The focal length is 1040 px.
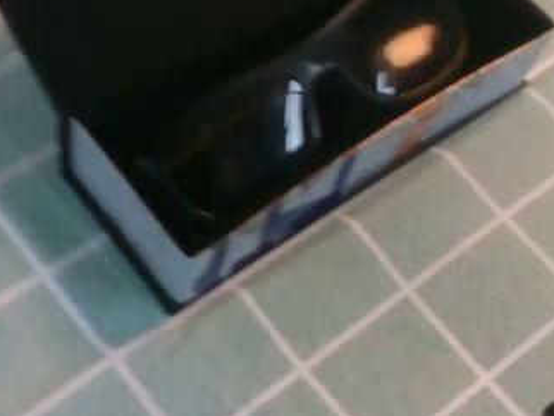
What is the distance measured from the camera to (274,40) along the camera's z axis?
35.2 cm

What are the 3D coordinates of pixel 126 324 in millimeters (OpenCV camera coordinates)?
(-48, 37, 331)

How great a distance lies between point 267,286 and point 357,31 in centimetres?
9.1

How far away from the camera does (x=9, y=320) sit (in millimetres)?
326

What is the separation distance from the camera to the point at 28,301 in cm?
33.0

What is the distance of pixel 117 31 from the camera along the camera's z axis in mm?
329

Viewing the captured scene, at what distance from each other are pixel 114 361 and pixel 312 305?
6.8cm

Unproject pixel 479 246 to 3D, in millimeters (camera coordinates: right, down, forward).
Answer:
(70, 14, 366)

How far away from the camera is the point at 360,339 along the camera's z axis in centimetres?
34.1

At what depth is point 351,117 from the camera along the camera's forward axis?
34.2 cm

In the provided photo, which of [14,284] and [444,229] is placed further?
[444,229]

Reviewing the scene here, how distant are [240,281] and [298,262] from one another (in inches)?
0.85

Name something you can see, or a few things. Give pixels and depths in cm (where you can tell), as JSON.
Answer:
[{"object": "glasses", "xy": [319, 97]}, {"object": "case", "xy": [196, 250], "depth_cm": 31.0}]

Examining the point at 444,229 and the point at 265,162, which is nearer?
the point at 265,162

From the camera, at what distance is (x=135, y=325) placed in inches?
13.02

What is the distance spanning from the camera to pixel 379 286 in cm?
35.2

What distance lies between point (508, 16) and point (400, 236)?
85 mm
